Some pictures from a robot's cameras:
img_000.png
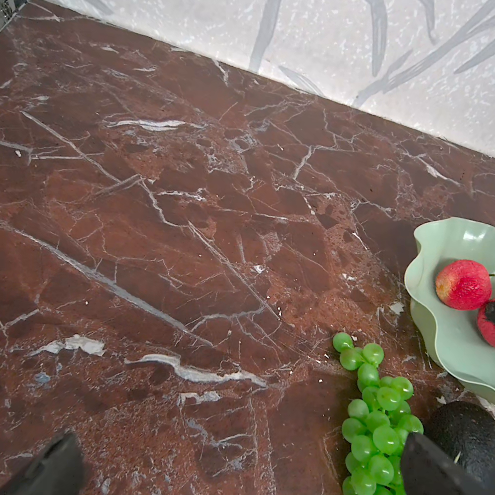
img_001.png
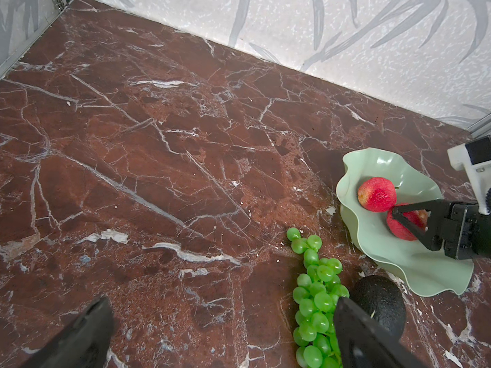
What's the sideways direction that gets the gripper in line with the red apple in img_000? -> right
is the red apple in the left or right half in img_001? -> right
